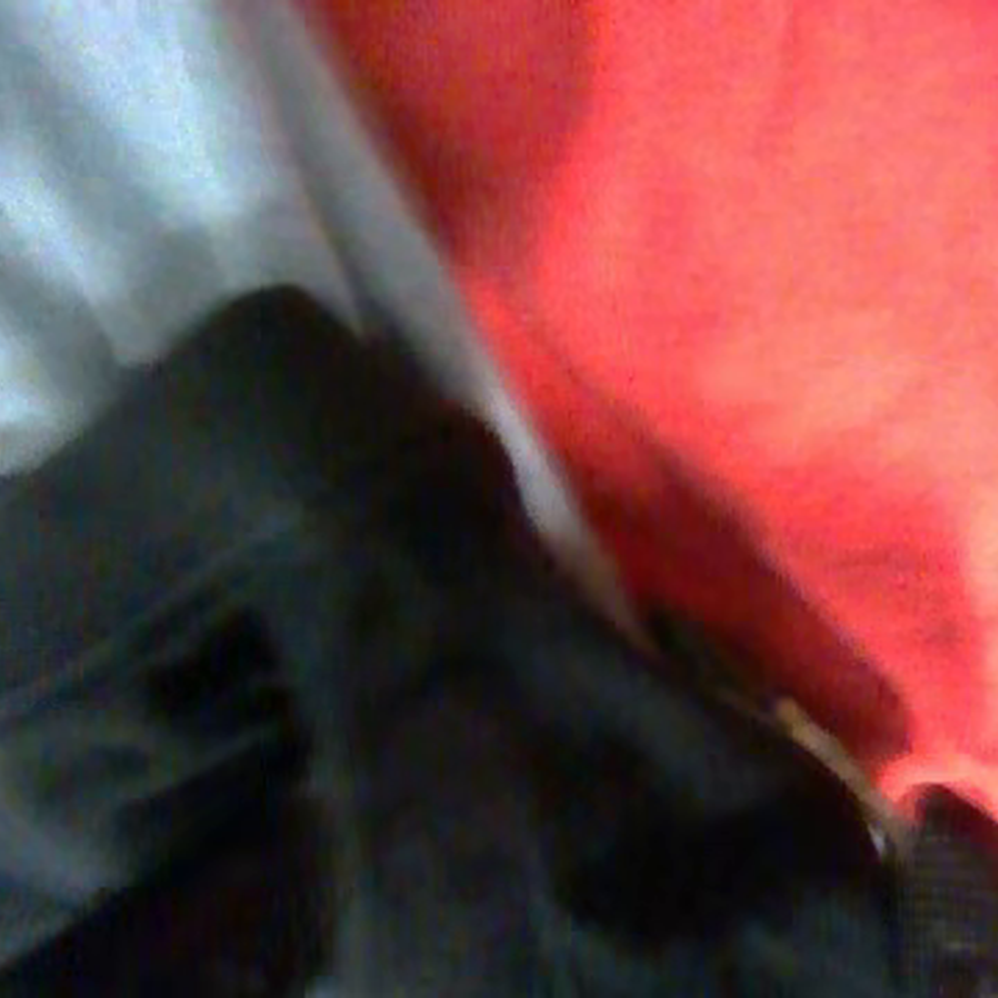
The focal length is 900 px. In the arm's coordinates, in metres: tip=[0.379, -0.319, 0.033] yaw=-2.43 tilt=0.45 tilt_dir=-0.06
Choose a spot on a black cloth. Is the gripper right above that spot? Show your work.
Black cloth: pixel (298, 763)
Where the gripper would land: (606, 825)
Gap right in the image: about -0.033 m
Gap up in the image: about 0.005 m
Image right, in the arm's axes = (cos(yaw), sin(yaw)) = (cos(-2.43), sin(-2.43)) = (-0.757, -0.653)
Image up, in the arm's axes = (-sin(yaw), cos(yaw)) = (0.653, -0.757)
Move = gap right * image right + gap up * image up = -0.033 * (-0.757, -0.653) + 0.005 * (0.653, -0.757) = (0.028, 0.018) m
Target = tip + move = (0.379, -0.319) + (0.028, 0.018) = (0.407, -0.301) m
Length of the move = sqrt(0.028^2 + 0.018^2) = 0.033 m
Lined up (within 0.02 m)? 0.033 >= 0.02, so no
